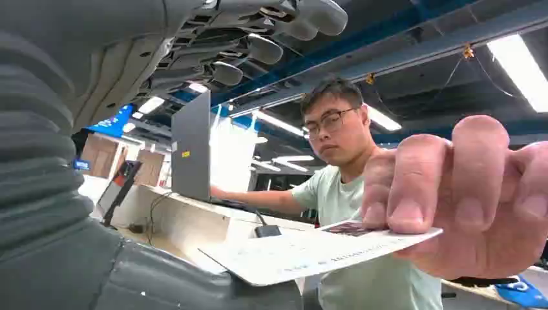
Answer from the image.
Please determine how far apart the surface at (245, 223) and the surface at (235, 236) are. Tell me briefly.
~3 centimeters
Along the viewing direction, how far away is the surface at (235, 236)? Tell me briefly.
Around 53 centimeters.
What's the z-distance of the surface at (245, 223) from the camera? Tell me briefly.
Looks like 53 centimeters.
